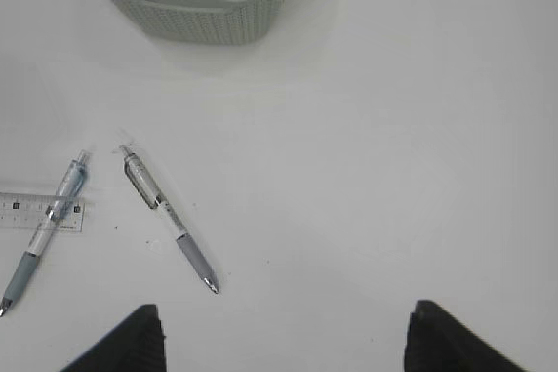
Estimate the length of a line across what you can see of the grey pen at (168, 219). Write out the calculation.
True size ≈ 15.2 cm
Edge pixels: (120, 147), (217, 293)
Size in pixels = √((217 - 120)² + (293 - 147)²) = 175 px
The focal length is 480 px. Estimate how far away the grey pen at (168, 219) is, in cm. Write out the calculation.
Depth = focal length × true size / size in pixels = 480 × 15.2 / 175 = 41.7 cm
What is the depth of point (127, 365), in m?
0.09
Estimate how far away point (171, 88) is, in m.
0.42
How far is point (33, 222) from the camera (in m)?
0.41
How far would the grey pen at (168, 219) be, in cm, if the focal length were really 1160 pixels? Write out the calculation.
Depth = focal length × true size / size in pixels = 1160 × 15.2 / 175 = 100.8 cm
